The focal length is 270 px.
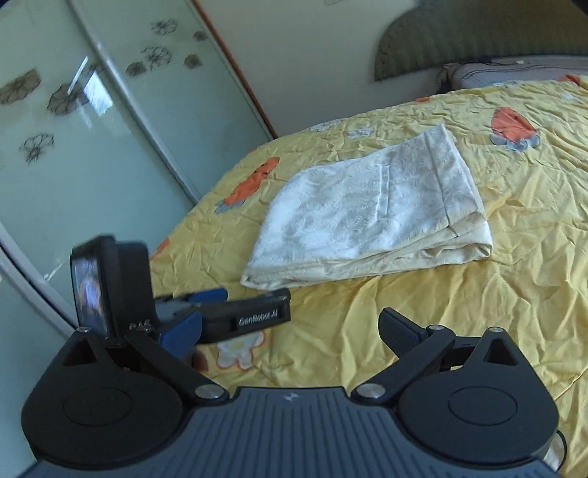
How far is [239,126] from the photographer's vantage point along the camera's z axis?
4.868ft

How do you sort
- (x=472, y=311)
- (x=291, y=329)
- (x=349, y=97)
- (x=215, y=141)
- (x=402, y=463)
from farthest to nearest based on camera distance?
(x=349, y=97)
(x=215, y=141)
(x=291, y=329)
(x=472, y=311)
(x=402, y=463)

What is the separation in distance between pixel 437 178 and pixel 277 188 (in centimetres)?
34.7

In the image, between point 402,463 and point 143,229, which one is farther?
point 143,229

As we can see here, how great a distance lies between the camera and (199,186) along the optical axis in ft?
4.082

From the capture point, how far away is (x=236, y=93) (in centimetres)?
147.7

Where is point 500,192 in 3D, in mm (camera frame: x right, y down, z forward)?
(262, -68, 266)

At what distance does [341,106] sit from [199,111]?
0.878 metres

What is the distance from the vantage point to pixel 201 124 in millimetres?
1246

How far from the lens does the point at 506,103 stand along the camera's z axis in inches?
17.26

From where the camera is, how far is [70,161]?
72.8cm

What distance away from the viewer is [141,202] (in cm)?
99.8

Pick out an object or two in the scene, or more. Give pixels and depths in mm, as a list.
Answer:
- folded pants [368, 217]: 304 mm
- bedspread [477, 294]: 199 mm

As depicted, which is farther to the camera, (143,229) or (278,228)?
(143,229)

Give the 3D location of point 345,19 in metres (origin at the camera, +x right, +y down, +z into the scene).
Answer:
(0.307, -1.300, 1.153)

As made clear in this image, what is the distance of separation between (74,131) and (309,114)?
141.3 centimetres

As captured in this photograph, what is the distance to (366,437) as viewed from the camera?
4.2cm

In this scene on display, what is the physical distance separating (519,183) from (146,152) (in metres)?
1.236
